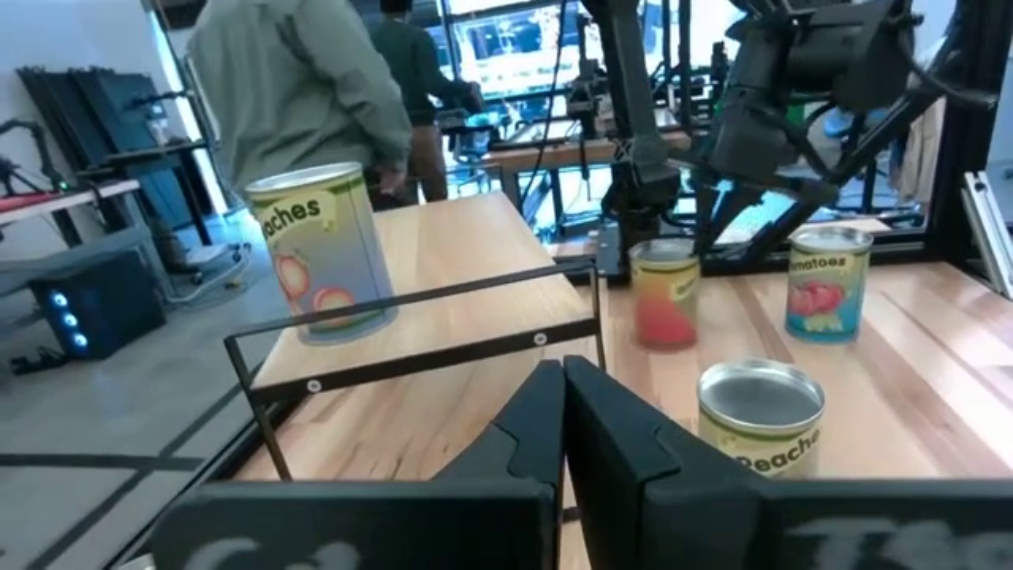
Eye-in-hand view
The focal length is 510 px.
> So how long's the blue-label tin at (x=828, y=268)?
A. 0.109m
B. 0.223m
A
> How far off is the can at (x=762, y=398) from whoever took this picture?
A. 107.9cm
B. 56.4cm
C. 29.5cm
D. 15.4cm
C
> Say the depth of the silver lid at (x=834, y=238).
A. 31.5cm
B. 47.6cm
B
